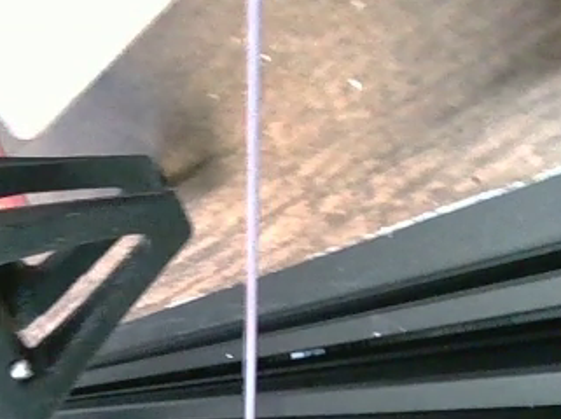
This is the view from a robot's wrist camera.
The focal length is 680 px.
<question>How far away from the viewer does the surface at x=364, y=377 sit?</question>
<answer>Looks like 8.5 in.</answer>
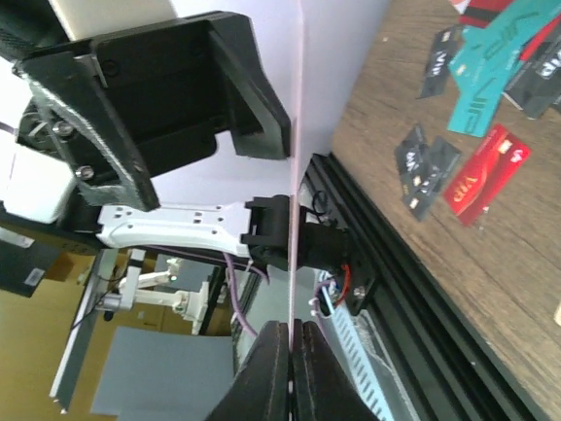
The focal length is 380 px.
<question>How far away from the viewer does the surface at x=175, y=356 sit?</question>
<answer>Looks like 142.3 in.</answer>
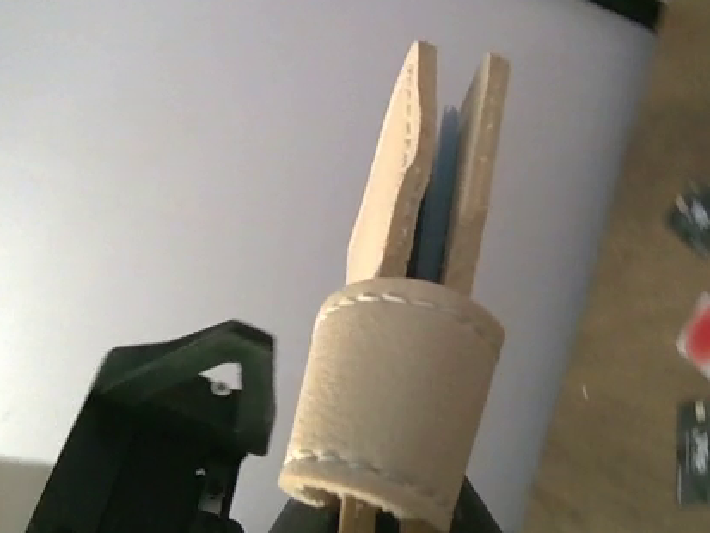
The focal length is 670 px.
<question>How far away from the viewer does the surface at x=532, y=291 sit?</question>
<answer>Looks like 32.2 in.</answer>
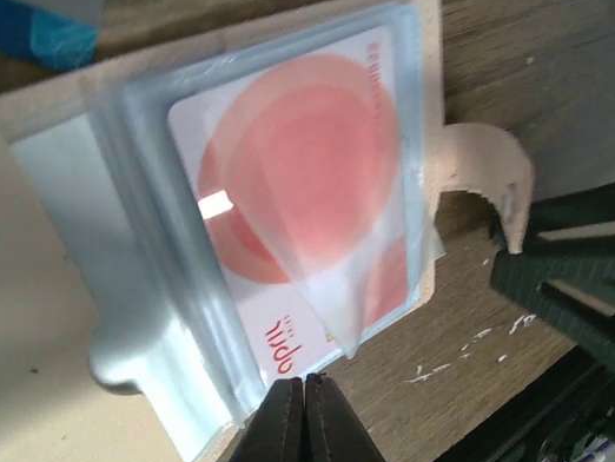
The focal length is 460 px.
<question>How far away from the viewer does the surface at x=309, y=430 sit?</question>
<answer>Looks like 2.8 in.</answer>
